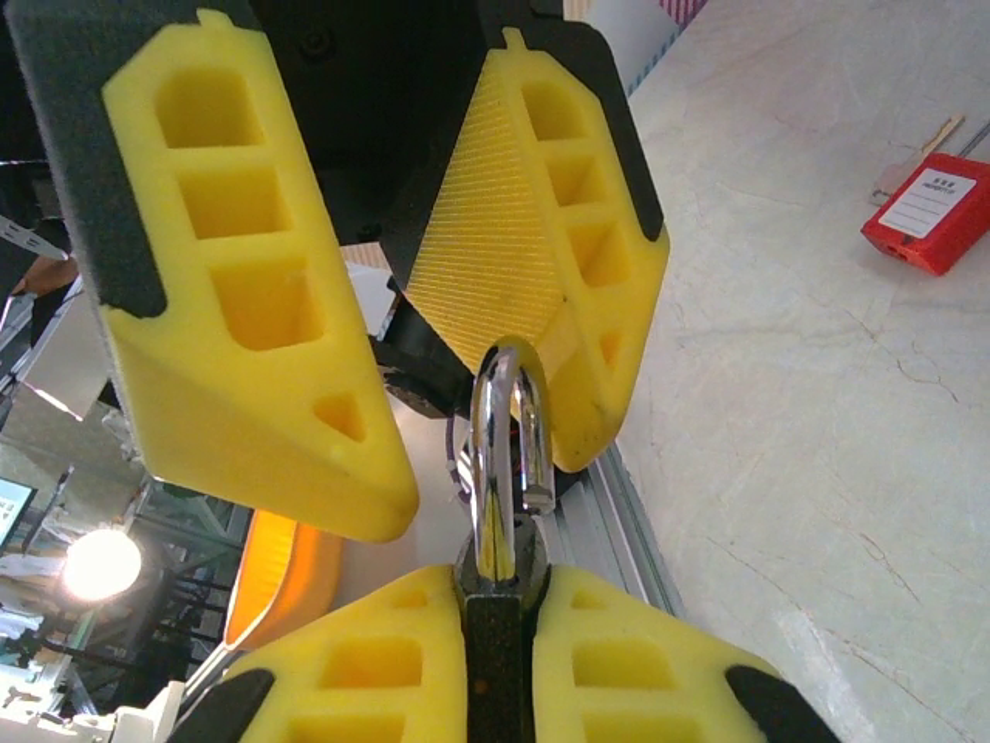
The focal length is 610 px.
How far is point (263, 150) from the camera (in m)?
0.07
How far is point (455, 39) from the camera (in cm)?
10.0
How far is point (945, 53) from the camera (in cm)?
32.4
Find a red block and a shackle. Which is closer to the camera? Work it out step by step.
Red block: pixel (931, 222), depth: about 26.4 cm
Shackle: pixel (495, 466), depth: about 7.8 cm
Depths: 7.8 < 26.4
Closer: shackle
